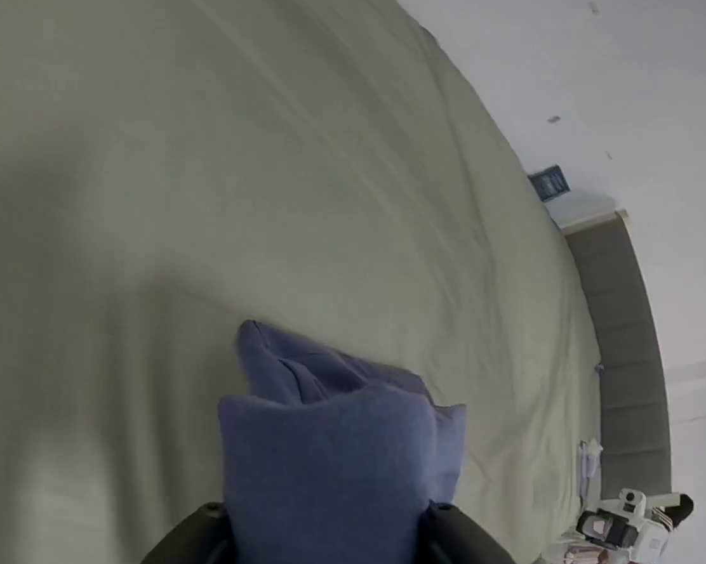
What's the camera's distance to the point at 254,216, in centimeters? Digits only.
19
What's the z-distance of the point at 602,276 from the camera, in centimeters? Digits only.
128
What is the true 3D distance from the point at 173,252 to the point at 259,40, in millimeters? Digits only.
189
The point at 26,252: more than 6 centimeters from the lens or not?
Yep.
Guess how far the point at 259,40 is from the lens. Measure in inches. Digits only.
9
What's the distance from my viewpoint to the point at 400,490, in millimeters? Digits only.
82
